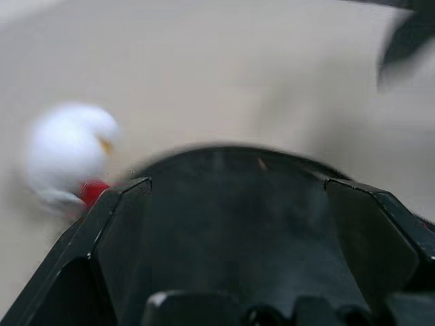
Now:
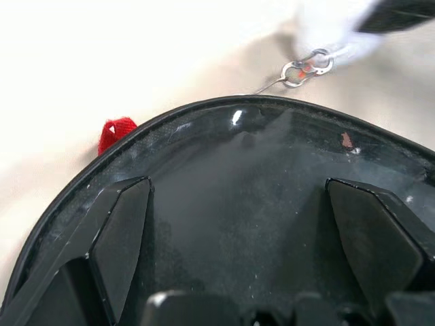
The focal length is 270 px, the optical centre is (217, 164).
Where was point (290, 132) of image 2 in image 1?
[221, 172]
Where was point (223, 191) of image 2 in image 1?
[186, 217]
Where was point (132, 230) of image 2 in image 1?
on the gripper
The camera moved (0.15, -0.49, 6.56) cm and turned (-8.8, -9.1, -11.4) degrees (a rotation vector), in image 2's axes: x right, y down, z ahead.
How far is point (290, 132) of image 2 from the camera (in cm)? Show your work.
In image 1: (221, 172)
Lens distortion: small
Without the rotation = (221, 172) rotated by (8.8, 9.1, 11.4) degrees = (267, 135)
Parallax in x = 267 − 290 = -23 px
Pixels from centre = 267 − 217 = 50 px
Depth = (focal length × move right − pixels from centre × move ahead) / parallax = (270 × 0.15 − 50 × 6.56) / (-23) = (40.5 − 328) / (-23) = -287.5 / (-23) = 12.5 cm
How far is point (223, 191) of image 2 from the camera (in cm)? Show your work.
In image 1: (186, 217)
Lens distortion: small
Without the rotation = (186, 217) rotated by (8.8, 9.1, 11.4) degrees = (223, 172)
Parallax in y = 172 − 191 = -19 px
Pixels from centre = 172 − 164 = 8 px
Depth = (focal length × move down − pixels from centre × move ahead) / parallax = (270 × (-0.49) − 8 × 6.56) / (-19) = (-132.3 − 52.48) / (-19) = -184.78 / (-19) = 9.7 cm
